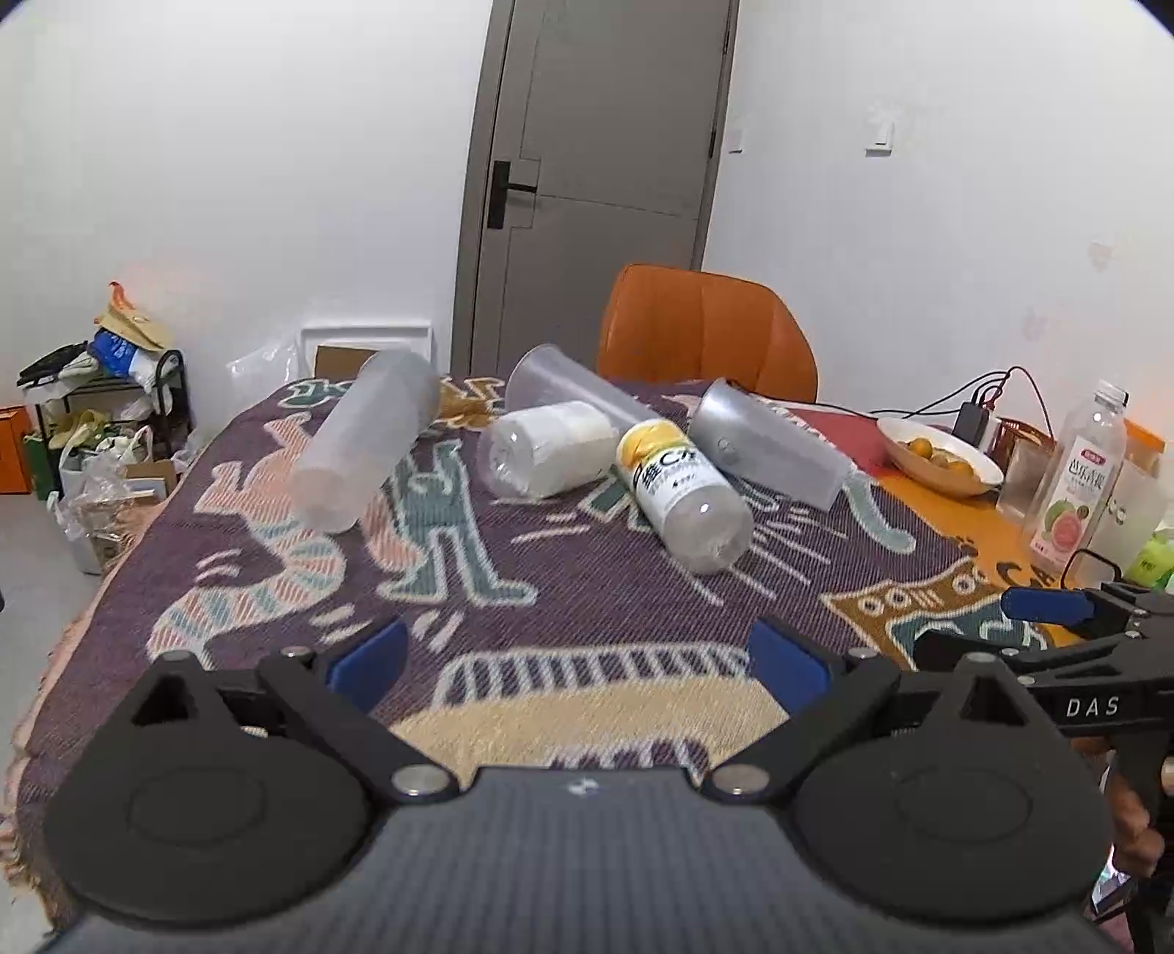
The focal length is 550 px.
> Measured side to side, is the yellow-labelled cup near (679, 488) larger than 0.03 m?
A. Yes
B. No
A. Yes
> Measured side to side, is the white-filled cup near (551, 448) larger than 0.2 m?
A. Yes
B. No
B. No
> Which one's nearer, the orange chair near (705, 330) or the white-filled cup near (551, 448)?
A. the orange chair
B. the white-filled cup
B. the white-filled cup
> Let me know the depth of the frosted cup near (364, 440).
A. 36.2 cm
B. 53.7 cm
A. 36.2 cm
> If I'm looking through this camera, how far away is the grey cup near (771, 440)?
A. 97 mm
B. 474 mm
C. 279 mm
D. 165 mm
B. 474 mm
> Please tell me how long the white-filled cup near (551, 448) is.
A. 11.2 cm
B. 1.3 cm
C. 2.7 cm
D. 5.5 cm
A. 11.2 cm
